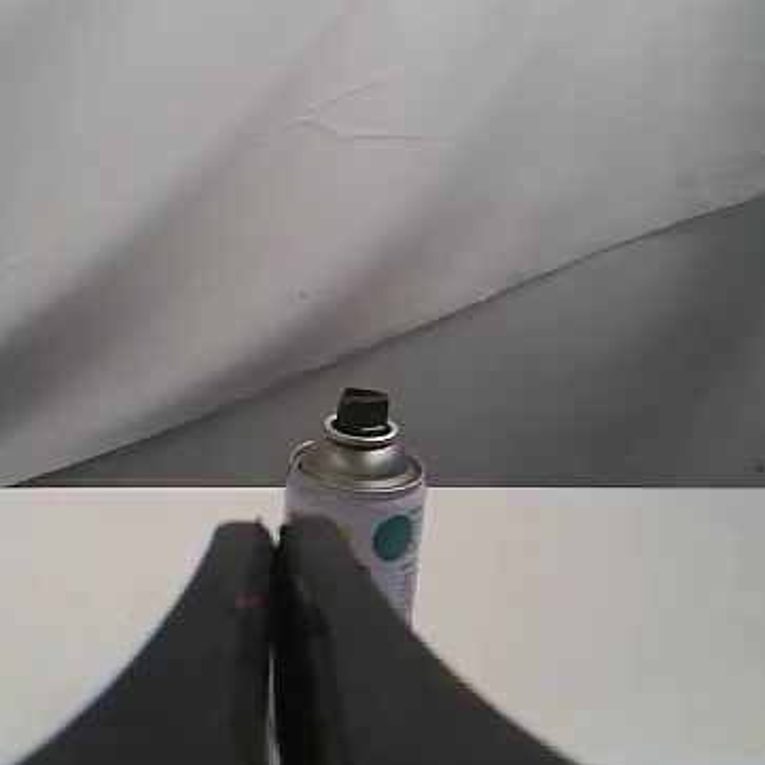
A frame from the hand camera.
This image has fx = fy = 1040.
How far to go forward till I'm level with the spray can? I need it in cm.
26.8 cm.
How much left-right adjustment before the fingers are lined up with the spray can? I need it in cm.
Right by 3.8 cm.
